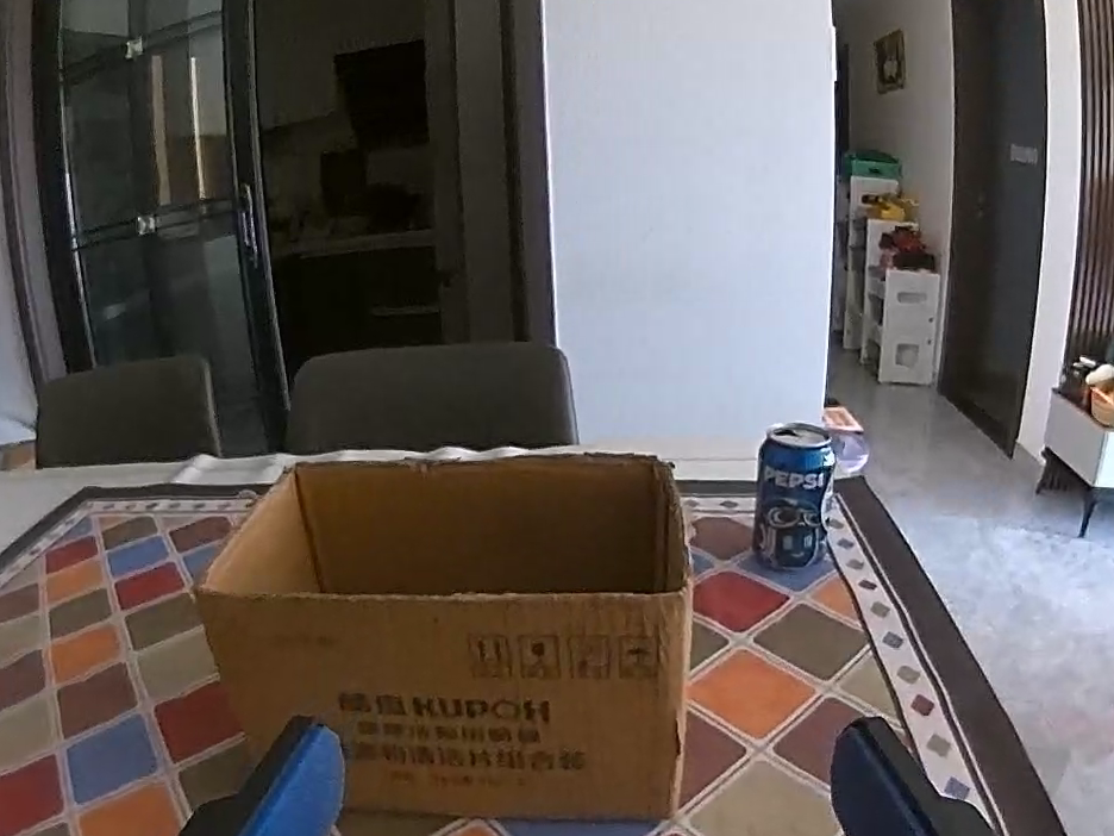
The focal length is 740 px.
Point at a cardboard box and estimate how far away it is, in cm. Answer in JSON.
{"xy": [487, 625], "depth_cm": 30.3}
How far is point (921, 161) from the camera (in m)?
3.240
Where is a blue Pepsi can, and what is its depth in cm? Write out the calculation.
Position in the image: (798, 454)
Opposite edges: (789, 568), (799, 424)
Size in pixels = sqrt((799 - 789)^2 + (568 - 424)^2) = 144 px
True size: about 11.6 cm
Depth = focal length * true size / size in pixels = 740 * 11.6 / 144 = 59.6 cm
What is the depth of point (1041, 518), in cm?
217.4
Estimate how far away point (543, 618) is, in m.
0.300
